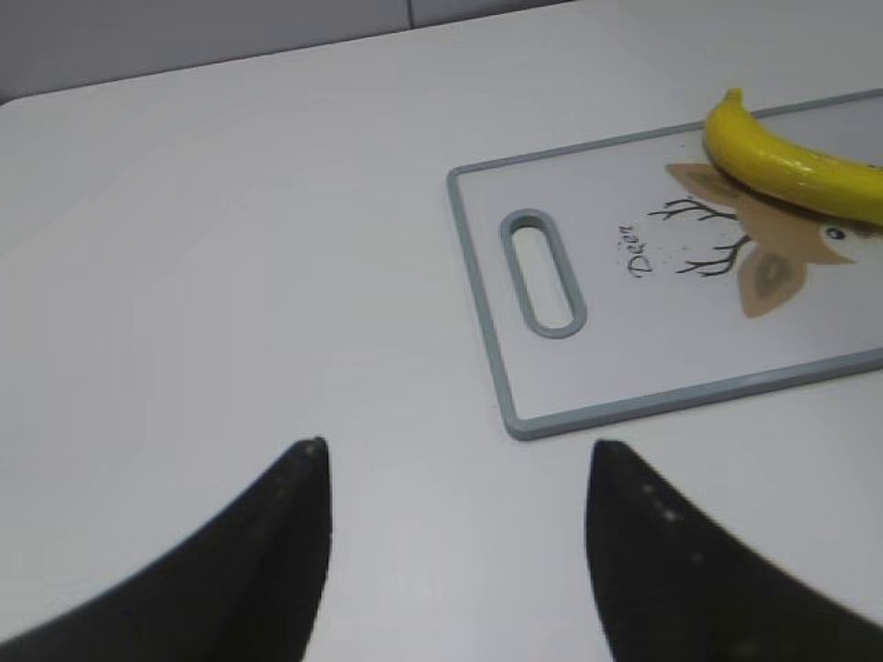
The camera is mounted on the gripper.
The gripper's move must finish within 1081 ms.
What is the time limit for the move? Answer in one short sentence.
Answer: The move must finish within 1081 ms.
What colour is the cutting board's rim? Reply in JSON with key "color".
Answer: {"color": "gray"}
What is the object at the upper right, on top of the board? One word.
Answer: Banana
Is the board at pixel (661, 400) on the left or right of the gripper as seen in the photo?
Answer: Aligning the TCP with the board at pixel (661, 400) requires a shift to the right.
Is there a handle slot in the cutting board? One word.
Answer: Yes
